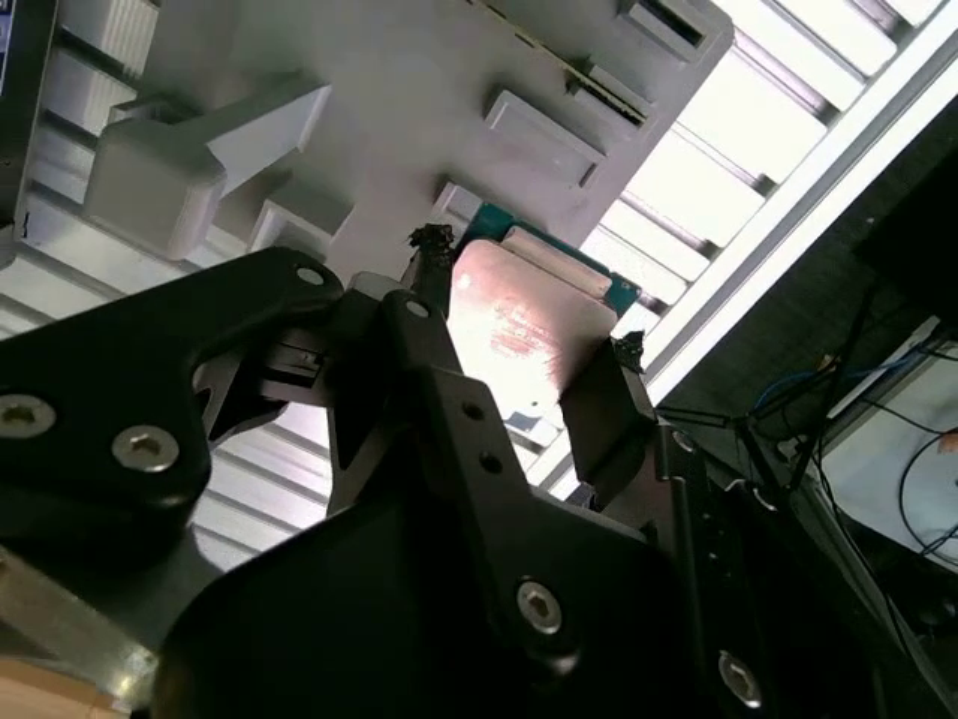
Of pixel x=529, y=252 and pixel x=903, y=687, pixel x=903, y=687 is higher.
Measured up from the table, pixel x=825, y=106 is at 0.000 metres.
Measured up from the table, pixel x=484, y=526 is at 0.245 metres.
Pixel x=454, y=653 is 0.257 metres above the table.
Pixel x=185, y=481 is 0.247 metres above the table.
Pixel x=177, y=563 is 0.251 metres above the table.
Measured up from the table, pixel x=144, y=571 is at 0.253 metres.
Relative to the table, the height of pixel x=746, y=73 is 0.000 metres.
